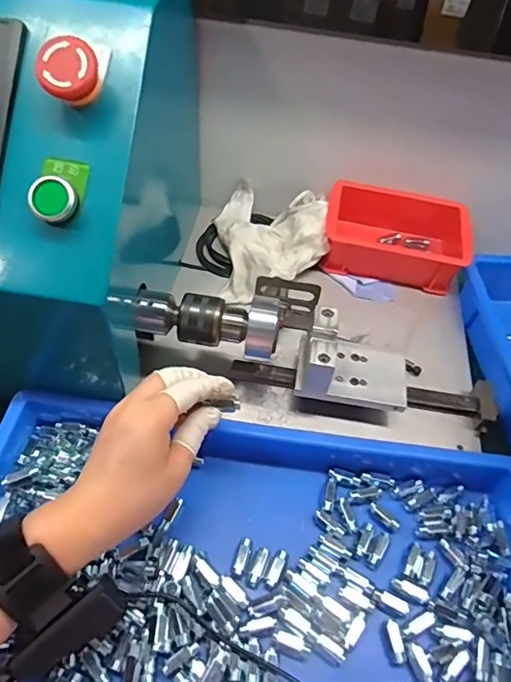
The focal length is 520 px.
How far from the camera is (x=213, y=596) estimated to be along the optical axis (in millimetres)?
366

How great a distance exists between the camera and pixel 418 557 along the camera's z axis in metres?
0.405

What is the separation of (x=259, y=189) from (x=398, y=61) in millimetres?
194

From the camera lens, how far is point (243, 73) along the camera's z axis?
20.48 inches

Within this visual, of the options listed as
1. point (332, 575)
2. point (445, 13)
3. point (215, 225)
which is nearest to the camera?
point (332, 575)

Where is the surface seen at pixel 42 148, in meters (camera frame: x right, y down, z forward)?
(-0.141, -0.128, 0.341)

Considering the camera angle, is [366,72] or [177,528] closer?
[177,528]

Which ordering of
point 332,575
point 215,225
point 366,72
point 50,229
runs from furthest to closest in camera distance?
point 215,225, point 366,72, point 332,575, point 50,229

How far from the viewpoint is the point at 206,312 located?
40.6 centimetres

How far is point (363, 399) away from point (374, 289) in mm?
161

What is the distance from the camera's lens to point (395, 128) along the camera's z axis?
54.6cm

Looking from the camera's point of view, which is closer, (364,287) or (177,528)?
(177,528)

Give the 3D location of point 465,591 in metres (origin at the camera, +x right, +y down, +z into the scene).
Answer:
(0.158, 0.189, 0.389)

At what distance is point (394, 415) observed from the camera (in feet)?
1.544

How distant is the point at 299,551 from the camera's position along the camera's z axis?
399 millimetres

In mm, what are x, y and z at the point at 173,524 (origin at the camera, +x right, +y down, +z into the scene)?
(-64, 144, 405)

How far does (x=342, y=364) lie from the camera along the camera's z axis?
17.74 inches

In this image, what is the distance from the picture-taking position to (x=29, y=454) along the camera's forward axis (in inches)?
16.65

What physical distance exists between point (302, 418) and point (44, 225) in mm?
257

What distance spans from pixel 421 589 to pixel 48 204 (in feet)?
1.225

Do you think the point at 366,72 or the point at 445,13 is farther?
the point at 445,13

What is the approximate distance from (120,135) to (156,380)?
0.544ft

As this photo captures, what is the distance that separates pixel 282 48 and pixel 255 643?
0.518 meters
